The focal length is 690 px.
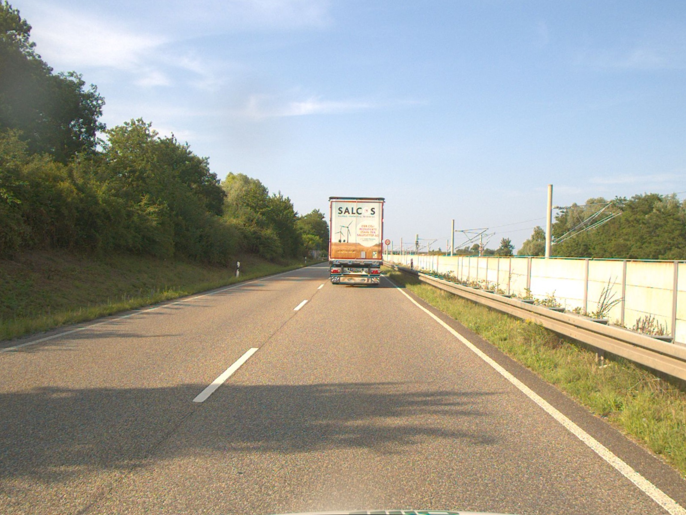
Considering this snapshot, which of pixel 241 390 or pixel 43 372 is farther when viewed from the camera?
pixel 43 372

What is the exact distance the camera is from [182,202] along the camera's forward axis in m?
47.1

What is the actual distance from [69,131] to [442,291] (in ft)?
124

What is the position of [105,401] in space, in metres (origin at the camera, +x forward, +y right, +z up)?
(7.38, -2.50, -1.45)

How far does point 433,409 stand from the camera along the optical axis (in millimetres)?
7092

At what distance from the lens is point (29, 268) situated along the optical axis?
22629 millimetres

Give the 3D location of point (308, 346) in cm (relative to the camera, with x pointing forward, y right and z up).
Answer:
(1185, -59, -145)

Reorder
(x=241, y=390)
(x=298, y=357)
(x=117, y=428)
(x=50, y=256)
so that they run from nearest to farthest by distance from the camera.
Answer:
1. (x=117, y=428)
2. (x=241, y=390)
3. (x=298, y=357)
4. (x=50, y=256)

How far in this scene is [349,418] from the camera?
6682 millimetres

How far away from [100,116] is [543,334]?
170ft

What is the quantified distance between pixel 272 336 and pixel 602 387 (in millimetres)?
6952

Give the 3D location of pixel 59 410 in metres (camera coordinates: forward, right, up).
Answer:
(6.93, -2.79, -1.43)

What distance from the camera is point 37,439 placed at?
5874mm

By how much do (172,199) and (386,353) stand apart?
37314mm

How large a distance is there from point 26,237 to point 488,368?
19.2 m

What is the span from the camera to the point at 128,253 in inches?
1377

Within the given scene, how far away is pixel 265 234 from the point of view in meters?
76.9

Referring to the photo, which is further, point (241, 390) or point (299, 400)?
point (241, 390)

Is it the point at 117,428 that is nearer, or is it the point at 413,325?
the point at 117,428

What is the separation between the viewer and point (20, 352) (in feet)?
35.3

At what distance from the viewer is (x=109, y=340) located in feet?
40.4

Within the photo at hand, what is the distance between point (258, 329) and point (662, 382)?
28.4ft

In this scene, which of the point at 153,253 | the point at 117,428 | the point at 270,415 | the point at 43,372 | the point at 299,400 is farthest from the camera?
the point at 153,253
